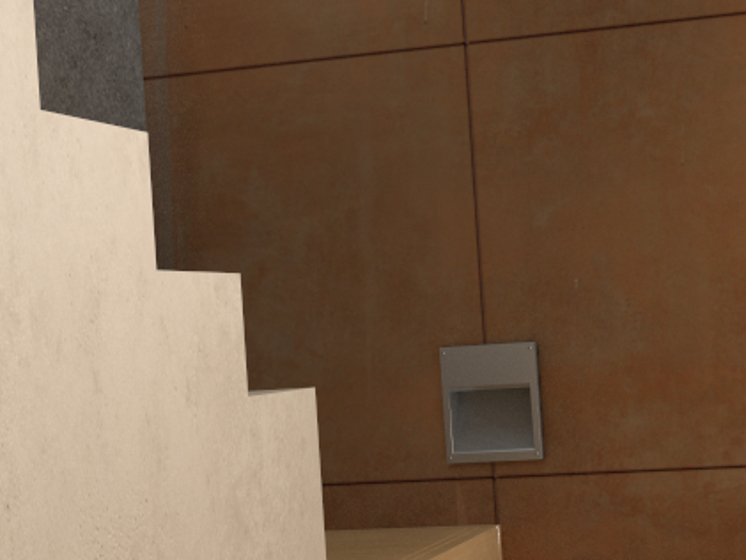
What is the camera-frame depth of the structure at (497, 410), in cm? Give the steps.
Opposite edges: (491, 344), (491, 461)
Actual span across the view: about 26.5 cm
Span in the image = 461 - 344 = 117 px
Focal length: about 1570 px
Depth = focal length * actual span / span in the image = 1570 * 26.5 / 117 = 355.6 cm
